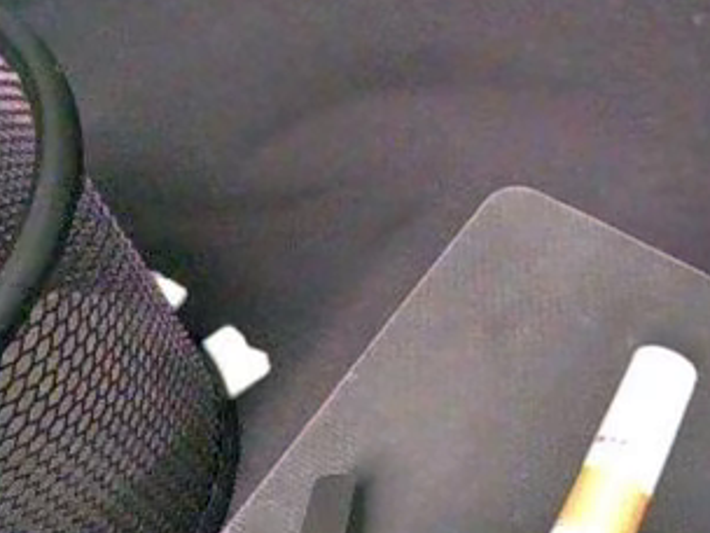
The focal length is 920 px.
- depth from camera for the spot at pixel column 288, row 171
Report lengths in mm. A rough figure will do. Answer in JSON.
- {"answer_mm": 242}
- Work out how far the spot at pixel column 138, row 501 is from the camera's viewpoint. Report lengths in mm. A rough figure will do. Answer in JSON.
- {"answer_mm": 161}
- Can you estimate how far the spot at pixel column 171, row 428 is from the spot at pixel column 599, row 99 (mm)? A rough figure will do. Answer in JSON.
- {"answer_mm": 144}
